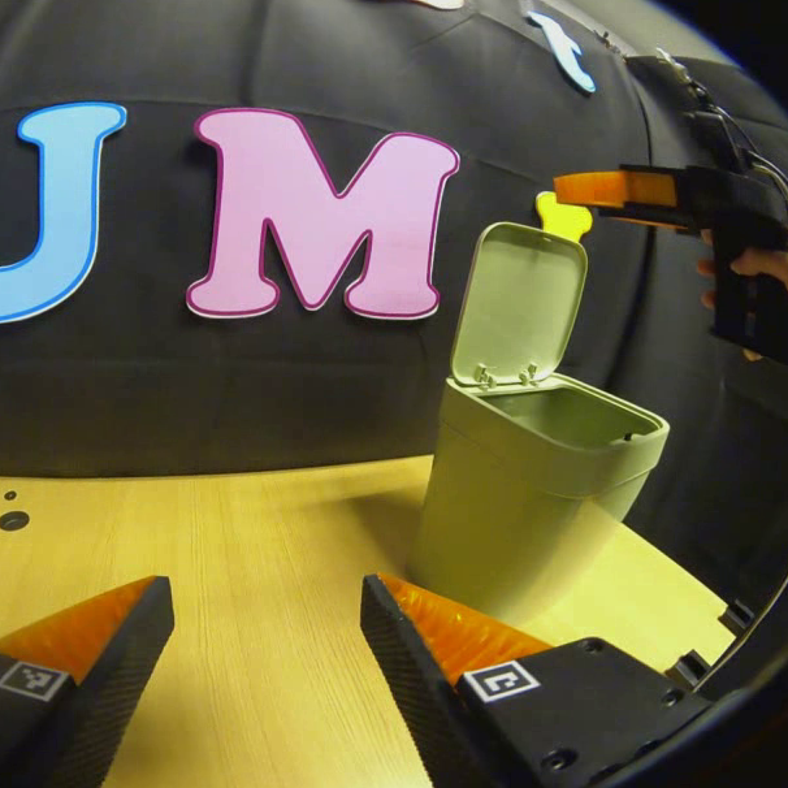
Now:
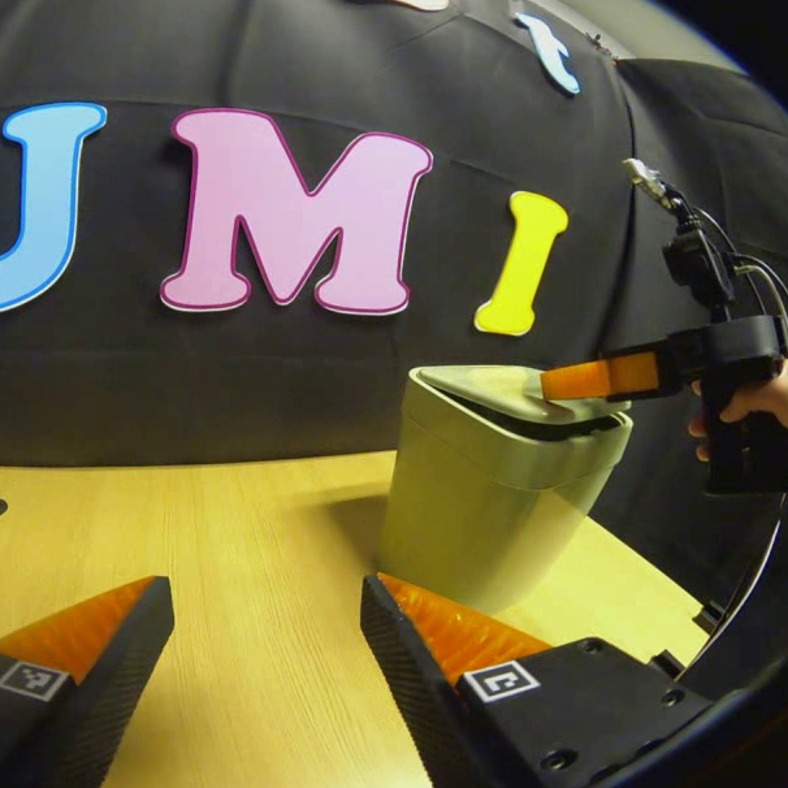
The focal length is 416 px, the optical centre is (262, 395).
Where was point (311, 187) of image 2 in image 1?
[339, 189]
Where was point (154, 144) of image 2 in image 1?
[177, 145]
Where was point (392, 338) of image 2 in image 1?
[422, 344]
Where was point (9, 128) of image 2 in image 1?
[25, 129]
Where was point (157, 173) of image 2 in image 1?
[182, 175]
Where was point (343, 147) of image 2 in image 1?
[371, 147]
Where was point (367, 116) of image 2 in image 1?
[391, 115]
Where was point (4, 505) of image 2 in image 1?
[25, 517]
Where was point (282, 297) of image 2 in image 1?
[312, 302]
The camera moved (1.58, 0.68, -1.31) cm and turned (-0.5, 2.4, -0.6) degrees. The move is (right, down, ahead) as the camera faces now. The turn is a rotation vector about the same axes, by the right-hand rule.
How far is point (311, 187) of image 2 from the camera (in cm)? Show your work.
Match in image 1: (339, 189)
Lens distortion: too large to triangulate
Depth by eye ≈ 43.6 cm
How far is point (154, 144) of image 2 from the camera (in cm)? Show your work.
Match in image 1: (177, 145)
Lens distortion: too large to triangulate
Depth by eye ≈ 37.4 cm
